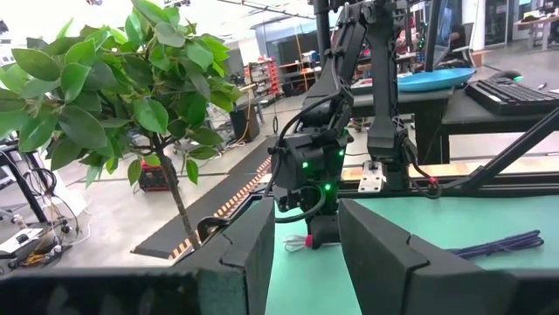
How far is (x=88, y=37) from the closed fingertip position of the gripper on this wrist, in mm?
229

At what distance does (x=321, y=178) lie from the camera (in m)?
0.457

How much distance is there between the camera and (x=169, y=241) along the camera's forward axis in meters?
2.342

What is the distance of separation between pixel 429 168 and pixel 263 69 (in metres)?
4.748

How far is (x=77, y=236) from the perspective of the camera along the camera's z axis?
279.1 centimetres

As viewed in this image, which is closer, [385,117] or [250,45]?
[385,117]

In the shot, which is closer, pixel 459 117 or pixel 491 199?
pixel 491 199

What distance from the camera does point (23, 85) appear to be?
0.207m

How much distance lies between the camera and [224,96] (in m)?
0.337

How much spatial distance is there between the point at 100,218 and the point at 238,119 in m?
2.373

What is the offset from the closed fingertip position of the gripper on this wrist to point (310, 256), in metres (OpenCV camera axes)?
(0.041, 0.153, 0.397)

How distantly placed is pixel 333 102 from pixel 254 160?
3291 mm

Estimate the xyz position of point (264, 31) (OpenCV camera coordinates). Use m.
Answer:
(-0.315, -2.258, 4.957)

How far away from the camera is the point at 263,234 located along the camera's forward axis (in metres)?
0.075

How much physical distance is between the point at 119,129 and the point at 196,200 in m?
2.774

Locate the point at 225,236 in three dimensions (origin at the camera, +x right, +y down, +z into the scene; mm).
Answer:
(-14, 19, 72)

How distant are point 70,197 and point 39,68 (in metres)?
3.843

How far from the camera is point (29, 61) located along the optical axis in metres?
0.205

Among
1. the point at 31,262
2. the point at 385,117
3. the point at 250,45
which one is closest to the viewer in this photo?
the point at 385,117

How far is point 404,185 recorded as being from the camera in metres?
0.624

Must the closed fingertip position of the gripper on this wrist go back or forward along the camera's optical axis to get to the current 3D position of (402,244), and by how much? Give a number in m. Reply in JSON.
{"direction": "back", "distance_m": 0.041}

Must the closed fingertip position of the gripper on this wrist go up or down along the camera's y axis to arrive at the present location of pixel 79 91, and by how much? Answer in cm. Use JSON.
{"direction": "up", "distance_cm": 6.9}

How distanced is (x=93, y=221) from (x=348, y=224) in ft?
12.043

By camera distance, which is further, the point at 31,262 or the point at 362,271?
the point at 31,262

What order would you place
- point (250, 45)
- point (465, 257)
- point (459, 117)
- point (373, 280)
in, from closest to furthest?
1. point (373, 280)
2. point (465, 257)
3. point (459, 117)
4. point (250, 45)

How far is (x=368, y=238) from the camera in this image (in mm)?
78

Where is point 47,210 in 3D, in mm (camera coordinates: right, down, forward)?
(-2472, 525, 2948)
